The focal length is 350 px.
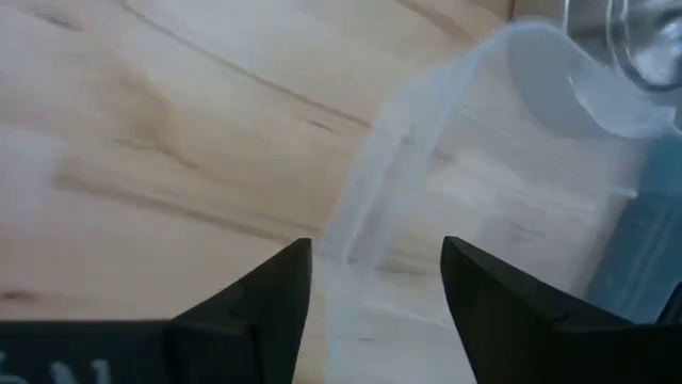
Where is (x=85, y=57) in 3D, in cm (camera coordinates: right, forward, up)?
(-11.3, 15.2, 6.1)

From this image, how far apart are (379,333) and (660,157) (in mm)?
251

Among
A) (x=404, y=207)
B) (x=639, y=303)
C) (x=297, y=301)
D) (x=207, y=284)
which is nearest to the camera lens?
(x=297, y=301)

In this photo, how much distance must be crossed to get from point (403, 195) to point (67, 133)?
17.5cm

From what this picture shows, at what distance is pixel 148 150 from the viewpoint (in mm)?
166

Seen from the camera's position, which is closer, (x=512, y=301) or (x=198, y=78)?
(x=512, y=301)

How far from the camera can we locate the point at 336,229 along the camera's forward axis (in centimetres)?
20.2

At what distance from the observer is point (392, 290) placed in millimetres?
221

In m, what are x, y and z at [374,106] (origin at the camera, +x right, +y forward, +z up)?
(0.020, 0.197, 0.050)

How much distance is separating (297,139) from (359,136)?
0.118 ft

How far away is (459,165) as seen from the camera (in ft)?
0.727

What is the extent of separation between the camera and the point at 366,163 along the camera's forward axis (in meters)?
0.201

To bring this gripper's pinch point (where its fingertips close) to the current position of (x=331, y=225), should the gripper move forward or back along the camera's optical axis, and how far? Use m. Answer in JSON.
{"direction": "forward", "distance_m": 0.092}

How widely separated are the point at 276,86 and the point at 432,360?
0.207m

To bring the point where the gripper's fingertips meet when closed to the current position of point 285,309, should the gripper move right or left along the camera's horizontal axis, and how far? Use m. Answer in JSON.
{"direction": "left", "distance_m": 0.023}

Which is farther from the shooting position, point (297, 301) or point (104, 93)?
point (104, 93)

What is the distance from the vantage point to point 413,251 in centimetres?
22.1

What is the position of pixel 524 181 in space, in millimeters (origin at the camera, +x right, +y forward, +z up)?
(130, 240, 8)

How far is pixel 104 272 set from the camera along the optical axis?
6.63 inches

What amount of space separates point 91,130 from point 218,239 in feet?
0.255

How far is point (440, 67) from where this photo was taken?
206mm

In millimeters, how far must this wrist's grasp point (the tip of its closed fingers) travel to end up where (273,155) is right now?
97

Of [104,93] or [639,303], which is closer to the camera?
[104,93]

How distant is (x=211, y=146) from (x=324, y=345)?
136mm

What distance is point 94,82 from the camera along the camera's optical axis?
154 mm

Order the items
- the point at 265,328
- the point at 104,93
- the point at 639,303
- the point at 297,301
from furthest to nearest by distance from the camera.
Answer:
the point at 639,303 > the point at 104,93 > the point at 297,301 > the point at 265,328

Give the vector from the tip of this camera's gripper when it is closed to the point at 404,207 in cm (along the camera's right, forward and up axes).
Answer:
(3.0, 10.5, 1.0)
